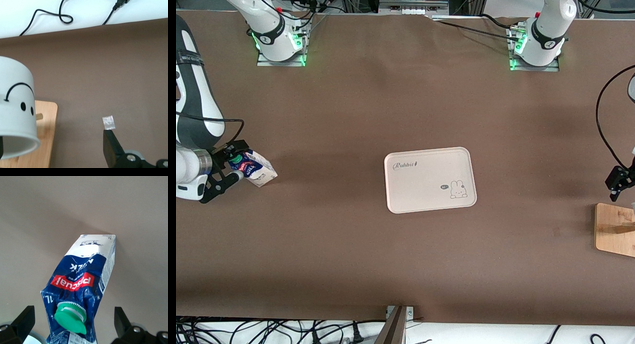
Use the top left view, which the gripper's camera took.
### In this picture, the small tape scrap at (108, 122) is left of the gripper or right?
Right

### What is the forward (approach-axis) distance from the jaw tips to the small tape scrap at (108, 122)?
About 0.231 m

